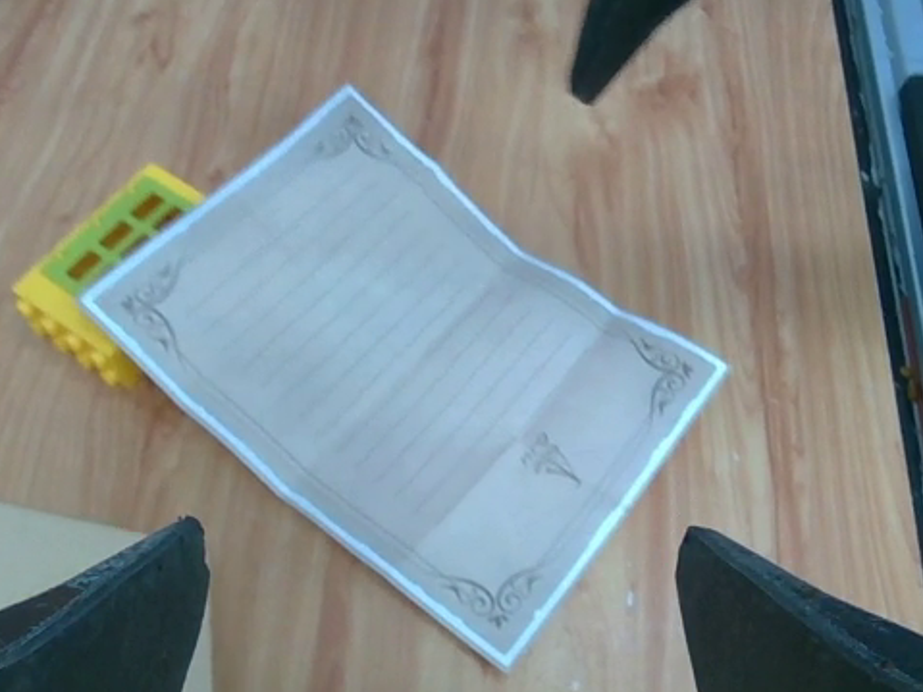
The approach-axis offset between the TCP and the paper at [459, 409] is 8 inches.
